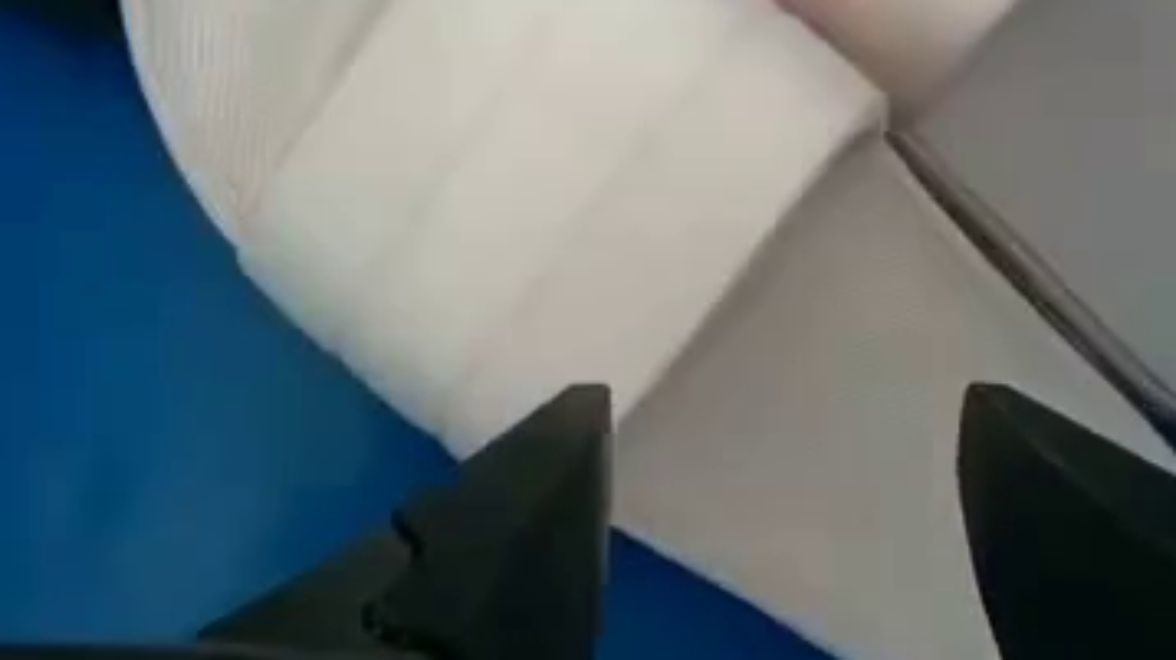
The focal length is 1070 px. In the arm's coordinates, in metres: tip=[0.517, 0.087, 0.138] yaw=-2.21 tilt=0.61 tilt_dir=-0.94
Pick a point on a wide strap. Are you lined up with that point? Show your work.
Wide strap: at (586, 119)
Where the gripper would land if lowered straight down: (653, 459)
Offset right in the image: about -0.015 m
Offset up in the image: about 0.051 m
Image right, in the arm's axes = (cos(yaw), sin(yaw)) = (cos(-2.21), sin(-2.21)) = (-0.597, -0.803)
Image up, in the arm's axes = (-sin(yaw), cos(yaw)) = (0.803, -0.597)
Move = offset right * image right + offset up * image up = -0.015 * (-0.597, -0.803) + 0.051 * (0.803, -0.597) = (0.050, -0.018) m
New position = tip + move = (0.517, 0.087) + (0.050, -0.018) = (0.567, 0.069) m
Distance to move = sqrt(0.050^2 + (-0.018)^2) = 0.053 m
Lined up (within 0.02 m)? 0.053 >= 0.02, so no
